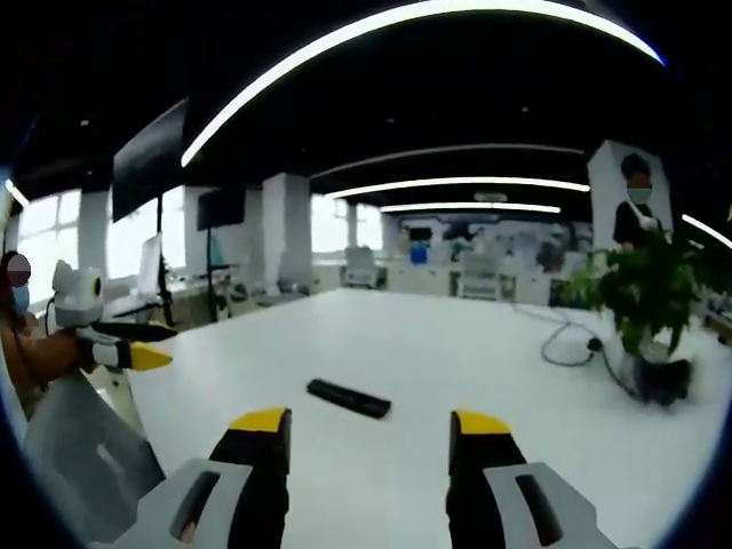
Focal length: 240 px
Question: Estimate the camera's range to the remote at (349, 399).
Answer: 351 mm

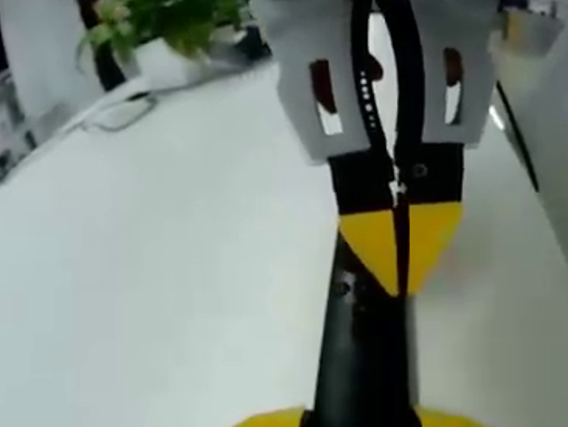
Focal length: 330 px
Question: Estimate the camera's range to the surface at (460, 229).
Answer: 183 mm

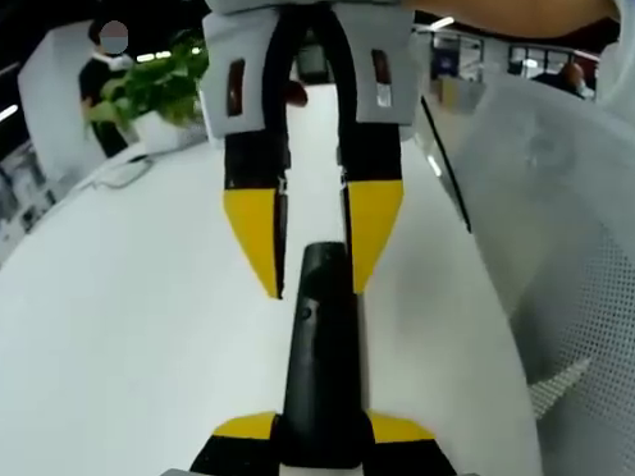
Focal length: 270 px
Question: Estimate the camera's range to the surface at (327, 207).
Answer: 269 mm

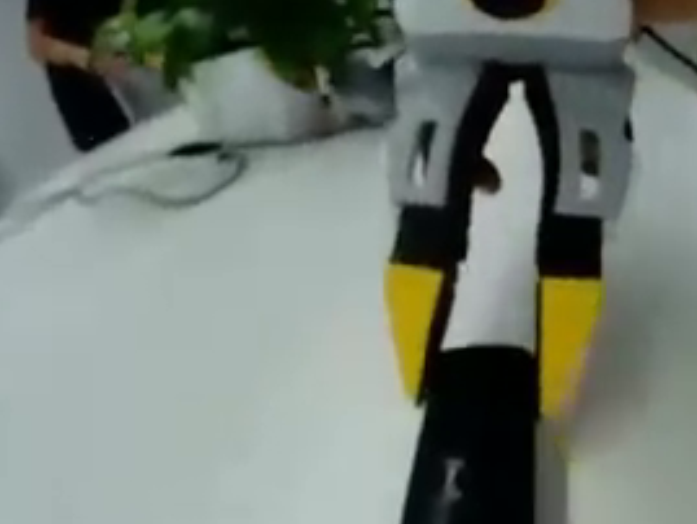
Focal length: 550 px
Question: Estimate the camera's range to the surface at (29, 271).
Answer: 521 mm

